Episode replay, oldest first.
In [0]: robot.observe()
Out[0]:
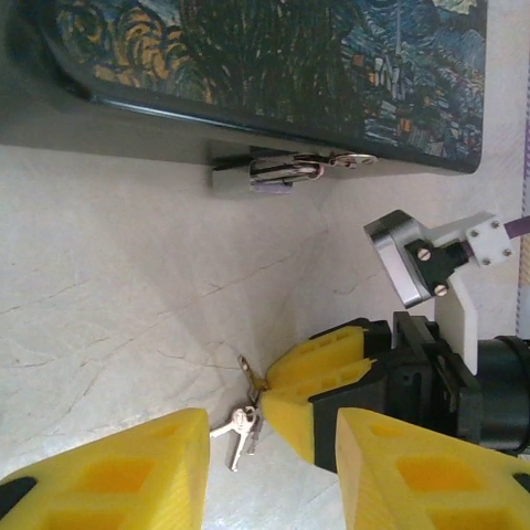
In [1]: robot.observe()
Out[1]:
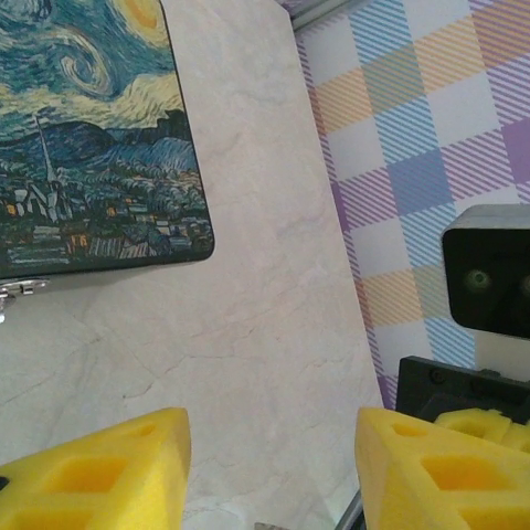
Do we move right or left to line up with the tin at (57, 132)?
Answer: Left.
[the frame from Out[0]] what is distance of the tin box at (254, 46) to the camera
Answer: About 12 centimetres.
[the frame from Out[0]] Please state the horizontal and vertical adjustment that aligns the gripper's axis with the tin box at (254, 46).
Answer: Left by 0 centimetres, then up by 7 centimetres.
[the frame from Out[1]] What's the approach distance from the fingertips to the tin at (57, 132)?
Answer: About 13 centimetres.
